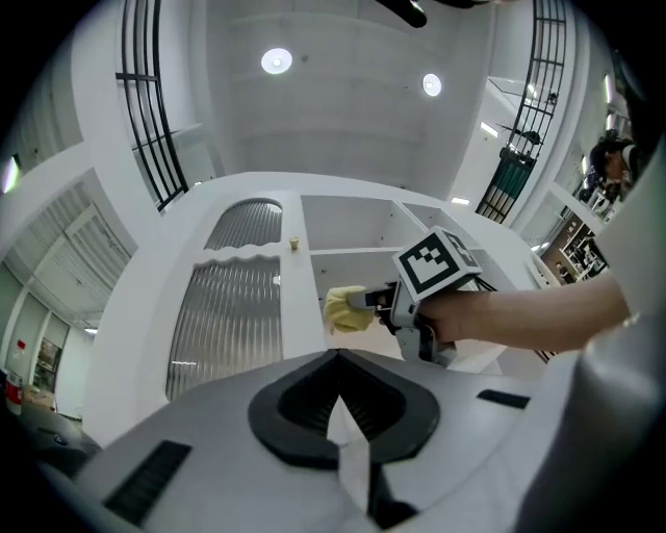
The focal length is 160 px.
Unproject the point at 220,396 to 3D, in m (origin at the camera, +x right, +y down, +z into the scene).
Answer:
(-0.049, 0.054, 0.047)

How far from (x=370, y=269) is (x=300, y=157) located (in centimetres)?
366.9

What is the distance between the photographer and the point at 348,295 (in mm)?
275

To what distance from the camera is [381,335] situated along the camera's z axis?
0.475 meters

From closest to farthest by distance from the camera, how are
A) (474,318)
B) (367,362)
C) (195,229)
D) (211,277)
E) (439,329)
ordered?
1. (367,362)
2. (474,318)
3. (439,329)
4. (211,277)
5. (195,229)

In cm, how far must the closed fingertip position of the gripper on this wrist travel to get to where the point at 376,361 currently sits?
3.0

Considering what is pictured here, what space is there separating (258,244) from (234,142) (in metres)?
3.697

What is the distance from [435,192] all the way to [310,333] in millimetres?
4963

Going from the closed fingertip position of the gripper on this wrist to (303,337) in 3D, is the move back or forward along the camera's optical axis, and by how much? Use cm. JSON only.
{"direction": "forward", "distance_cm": 9.1}

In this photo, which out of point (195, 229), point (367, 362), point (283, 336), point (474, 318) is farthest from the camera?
point (195, 229)

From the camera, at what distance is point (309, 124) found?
8.267ft

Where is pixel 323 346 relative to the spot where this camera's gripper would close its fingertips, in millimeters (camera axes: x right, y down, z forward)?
(-23, 51, 88)

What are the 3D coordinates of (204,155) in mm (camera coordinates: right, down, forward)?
(-2523, -2192, 2126)

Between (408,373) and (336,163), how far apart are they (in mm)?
4047

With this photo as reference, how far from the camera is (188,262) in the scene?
0.251m

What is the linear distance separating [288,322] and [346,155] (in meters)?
3.986

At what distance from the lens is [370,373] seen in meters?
0.071

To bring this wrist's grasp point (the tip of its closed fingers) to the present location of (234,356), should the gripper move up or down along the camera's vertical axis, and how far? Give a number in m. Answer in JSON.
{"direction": "down", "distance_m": 0.065}

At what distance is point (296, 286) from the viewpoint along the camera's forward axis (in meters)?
0.254

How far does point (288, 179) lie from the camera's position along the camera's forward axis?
148.2 centimetres

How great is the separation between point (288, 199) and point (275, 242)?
8.32 inches

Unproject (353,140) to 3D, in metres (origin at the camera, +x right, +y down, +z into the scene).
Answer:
(0.413, -2.861, 2.912)

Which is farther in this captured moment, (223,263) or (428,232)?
(223,263)

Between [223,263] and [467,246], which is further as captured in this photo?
[467,246]

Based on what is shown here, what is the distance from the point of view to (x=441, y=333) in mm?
165

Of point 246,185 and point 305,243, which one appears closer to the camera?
point 305,243

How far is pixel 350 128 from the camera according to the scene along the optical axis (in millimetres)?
2714
